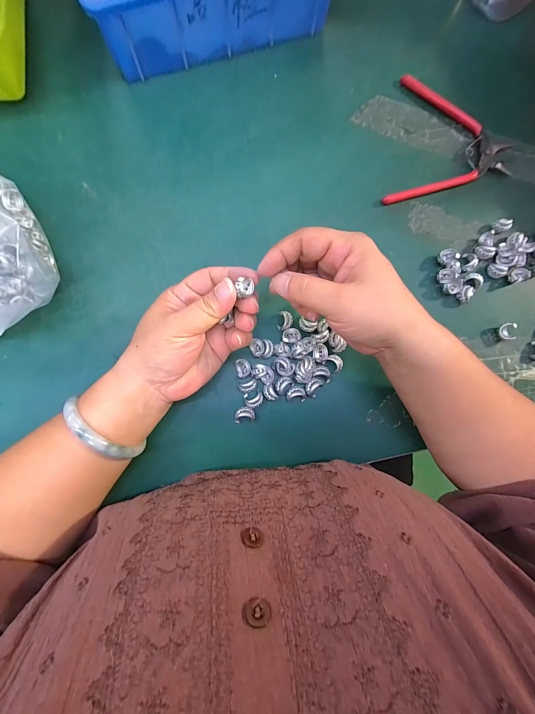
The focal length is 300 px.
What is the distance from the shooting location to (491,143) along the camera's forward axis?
12.61 inches

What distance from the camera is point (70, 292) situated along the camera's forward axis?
11.31 inches

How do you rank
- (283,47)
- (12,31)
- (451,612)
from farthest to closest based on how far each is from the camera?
(283,47), (12,31), (451,612)

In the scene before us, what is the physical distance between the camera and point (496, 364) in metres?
0.30

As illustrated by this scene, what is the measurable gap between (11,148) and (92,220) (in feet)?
0.35

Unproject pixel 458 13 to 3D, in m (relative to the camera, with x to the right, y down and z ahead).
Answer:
(0.217, -0.388, 0.344)

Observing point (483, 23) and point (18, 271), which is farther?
point (483, 23)

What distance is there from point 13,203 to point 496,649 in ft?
1.38

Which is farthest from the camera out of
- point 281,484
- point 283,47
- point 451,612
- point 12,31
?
point 283,47

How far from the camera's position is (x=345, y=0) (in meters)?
0.33

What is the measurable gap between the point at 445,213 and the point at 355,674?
1.220ft

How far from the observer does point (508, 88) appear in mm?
336

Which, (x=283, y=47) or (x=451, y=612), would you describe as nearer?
(x=451, y=612)

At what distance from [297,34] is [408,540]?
0.47 metres

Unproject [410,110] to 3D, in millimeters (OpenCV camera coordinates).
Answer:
(152, -263, 324)

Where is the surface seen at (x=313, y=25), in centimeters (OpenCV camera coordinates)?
(4.8, -34.4, 31.5)

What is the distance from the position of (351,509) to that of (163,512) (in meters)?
0.12

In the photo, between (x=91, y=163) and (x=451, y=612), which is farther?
(x=91, y=163)

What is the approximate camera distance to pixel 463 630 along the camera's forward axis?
142 mm

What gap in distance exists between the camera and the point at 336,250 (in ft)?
0.67

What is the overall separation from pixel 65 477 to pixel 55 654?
0.325 feet

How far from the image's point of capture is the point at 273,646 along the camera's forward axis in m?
0.14

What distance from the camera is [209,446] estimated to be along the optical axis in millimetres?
282
